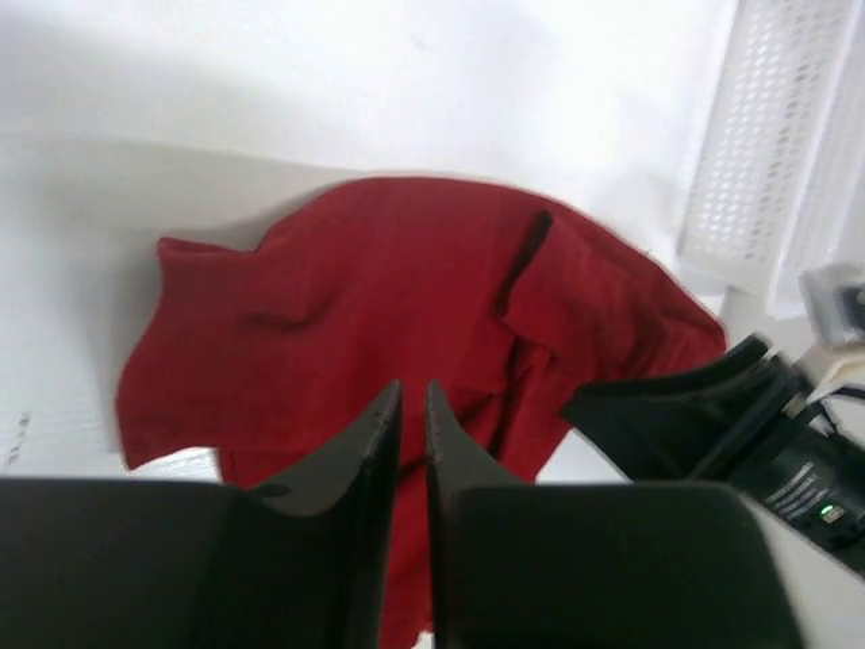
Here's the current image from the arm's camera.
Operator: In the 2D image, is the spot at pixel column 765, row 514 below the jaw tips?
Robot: Yes.
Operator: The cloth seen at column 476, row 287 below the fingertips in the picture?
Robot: No.
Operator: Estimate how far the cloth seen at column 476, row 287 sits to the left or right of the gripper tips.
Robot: My estimate is 3 cm to the right.
